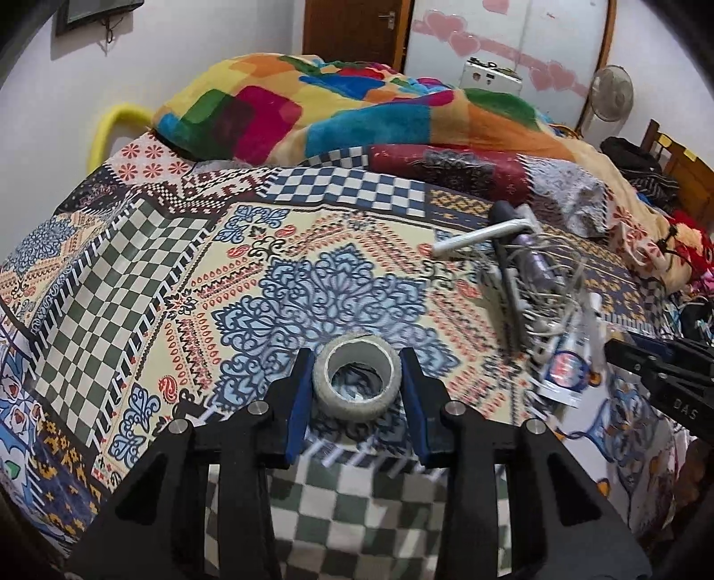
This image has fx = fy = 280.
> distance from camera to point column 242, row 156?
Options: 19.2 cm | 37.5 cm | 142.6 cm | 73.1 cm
37.5 cm
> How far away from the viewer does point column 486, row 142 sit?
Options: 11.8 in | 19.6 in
11.8 in
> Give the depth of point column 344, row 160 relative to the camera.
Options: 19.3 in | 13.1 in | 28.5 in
13.1 in
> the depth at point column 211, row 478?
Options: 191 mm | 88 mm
88 mm
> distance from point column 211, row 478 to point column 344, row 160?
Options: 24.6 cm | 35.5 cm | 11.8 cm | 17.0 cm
35.5 cm
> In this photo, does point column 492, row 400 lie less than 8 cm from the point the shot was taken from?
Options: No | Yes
No
